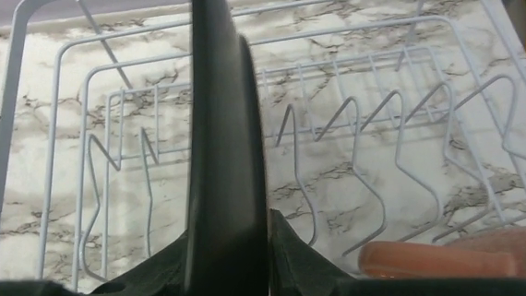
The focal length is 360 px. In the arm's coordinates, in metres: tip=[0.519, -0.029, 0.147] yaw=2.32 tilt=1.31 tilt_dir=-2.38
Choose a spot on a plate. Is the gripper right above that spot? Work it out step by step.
Plate: pixel (226, 133)
Going straight down, the gripper lands at: (241, 219)
Error right in the picture ≈ 0.003 m
Error up in the picture ≈ 0.004 m
Picture right, in the arm's axes = (cos(yaw), sin(yaw)) = (cos(2.32), sin(2.32)) = (-0.681, 0.732)
Picture up, in the arm's axes = (-sin(yaw), cos(yaw)) = (-0.732, -0.681)
Move = error right * picture right + error up * picture up = 0.003 * (-0.681, 0.732) + 0.004 * (-0.732, -0.681) = (-0.005, -0.001) m
New position = tip + move = (0.519, -0.029) + (-0.005, -0.001) = (0.514, -0.030) m
Distance to move = sqrt((-0.005)^2 + (-0.001)^2) = 0.005 m
Lined up (within 0.02 m)? 0.005 < 0.02, so yes
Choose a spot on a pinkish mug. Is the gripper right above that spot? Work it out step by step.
Pinkish mug: pixel (457, 257)
Going straight down, the gripper lands at: (241, 219)
Error right in the picture ≈ 0.092 m
Error up in the picture ≈ -0.014 m
Picture right, in the arm's axes = (cos(yaw), sin(yaw)) = (cos(2.32), sin(2.32)) = (-0.681, 0.732)
Picture up, in the arm's axes = (-sin(yaw), cos(yaw)) = (-0.732, -0.681)
Move = error right * picture right + error up * picture up = 0.092 * (-0.681, 0.732) + (-0.014) * (-0.732, -0.681) = (-0.052, 0.077) m
New position = tip + move = (0.519, -0.029) + (-0.052, 0.077) = (0.467, 0.048) m
Distance to move = sqrt((-0.052)^2 + 0.077^2) = 0.093 m
Lined up (within 0.02 m)? 0.093 >= 0.02, so no
